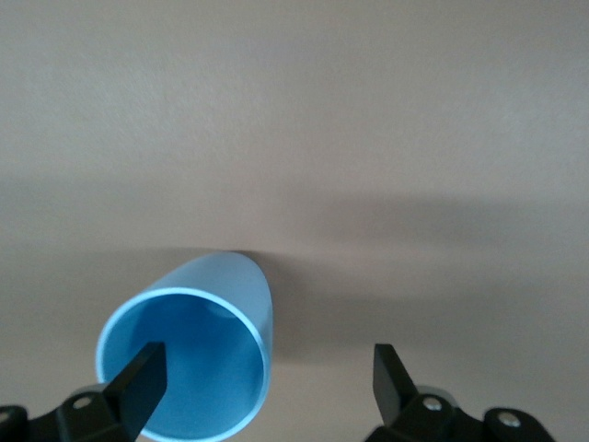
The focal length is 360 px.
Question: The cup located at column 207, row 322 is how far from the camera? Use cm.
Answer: 24.7 cm

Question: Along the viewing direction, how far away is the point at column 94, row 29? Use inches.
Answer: 9.0 in

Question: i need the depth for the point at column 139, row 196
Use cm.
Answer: 24.7 cm

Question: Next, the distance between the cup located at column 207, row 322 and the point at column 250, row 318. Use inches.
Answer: 4.2 in

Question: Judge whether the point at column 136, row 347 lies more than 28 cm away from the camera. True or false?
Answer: False

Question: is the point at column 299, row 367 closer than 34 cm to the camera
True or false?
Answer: True

